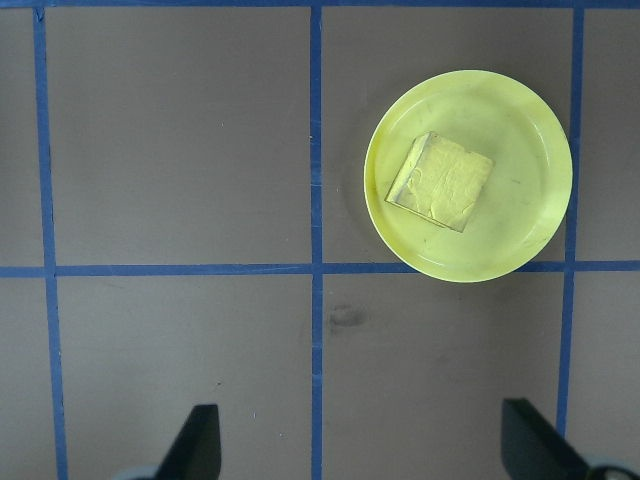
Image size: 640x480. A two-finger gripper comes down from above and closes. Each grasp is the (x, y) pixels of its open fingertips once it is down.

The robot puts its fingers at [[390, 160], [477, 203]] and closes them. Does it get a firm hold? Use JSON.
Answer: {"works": true}

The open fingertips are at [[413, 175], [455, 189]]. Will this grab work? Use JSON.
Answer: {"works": false, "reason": "too_narrow"}

